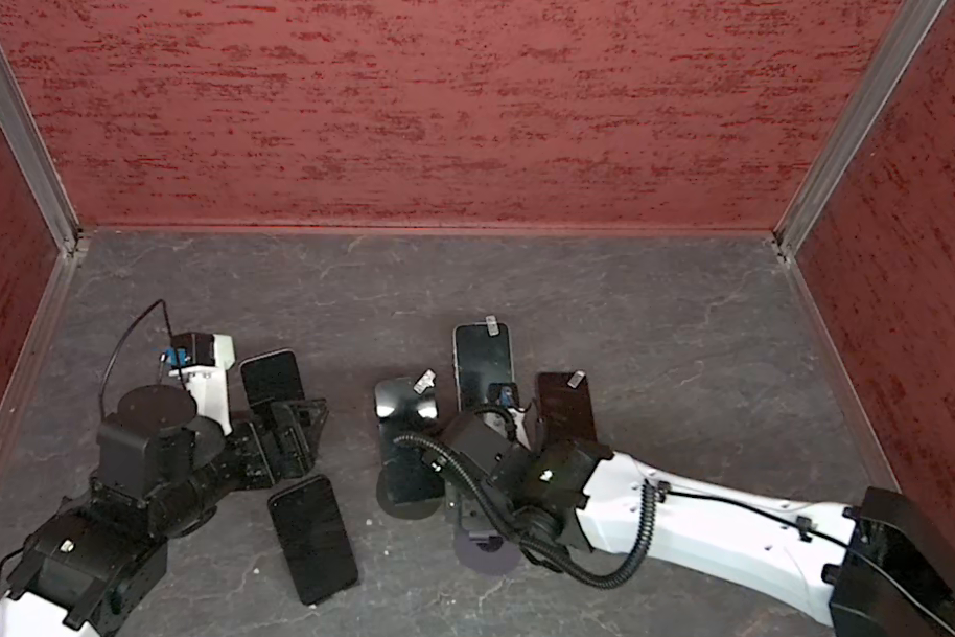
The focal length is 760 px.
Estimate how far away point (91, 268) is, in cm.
120.0
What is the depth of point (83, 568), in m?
0.514
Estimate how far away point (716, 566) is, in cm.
51.7
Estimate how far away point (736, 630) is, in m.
0.850
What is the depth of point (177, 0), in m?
0.950
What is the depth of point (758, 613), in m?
0.860
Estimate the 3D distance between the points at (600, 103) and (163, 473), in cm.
79.8
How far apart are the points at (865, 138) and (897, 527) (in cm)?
81.9
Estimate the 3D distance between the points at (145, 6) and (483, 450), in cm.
70.8
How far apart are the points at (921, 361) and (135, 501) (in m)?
0.964
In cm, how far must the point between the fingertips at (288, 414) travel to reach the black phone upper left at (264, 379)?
16.8
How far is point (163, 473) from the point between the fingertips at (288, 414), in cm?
20.5
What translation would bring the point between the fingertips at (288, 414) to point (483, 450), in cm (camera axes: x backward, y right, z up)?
9.1, 18.3, -1.8
